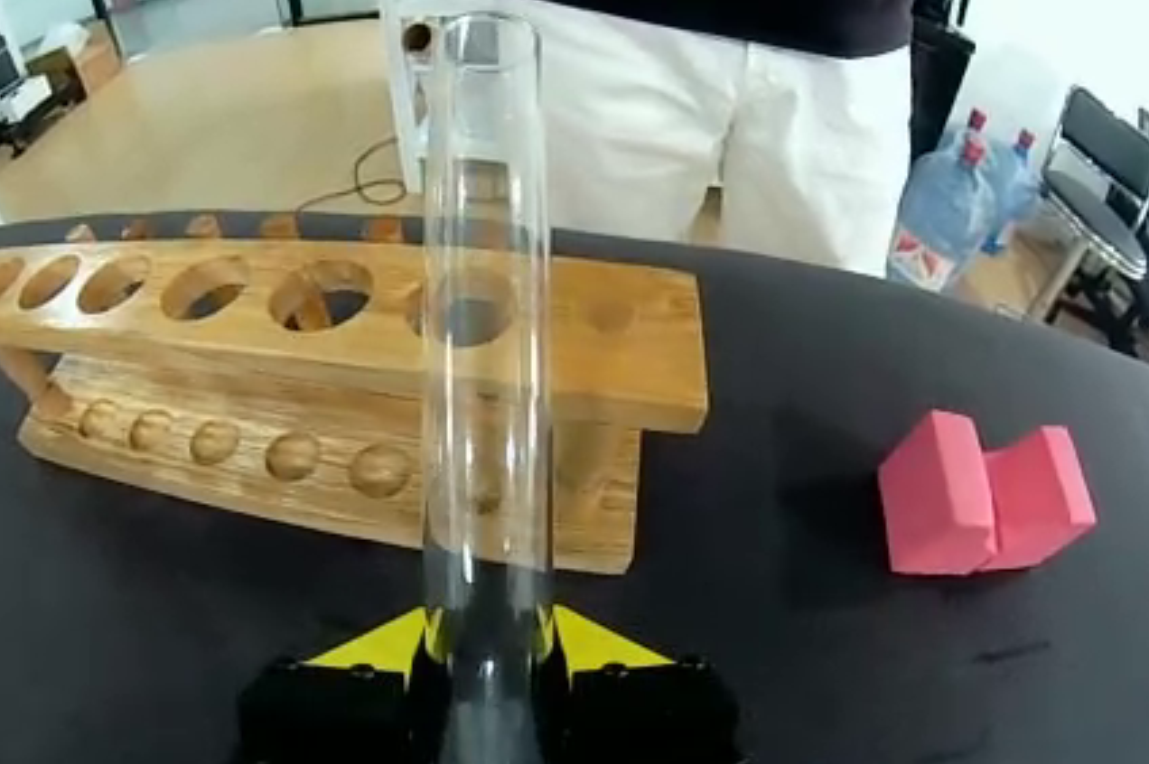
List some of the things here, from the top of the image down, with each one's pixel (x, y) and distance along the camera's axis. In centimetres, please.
- cardboard box: [71, 77]; 230.4 cm
- large plastic water bottle: [947, 207]; 105.6 cm
- pink block: [936, 491]; 13.8 cm

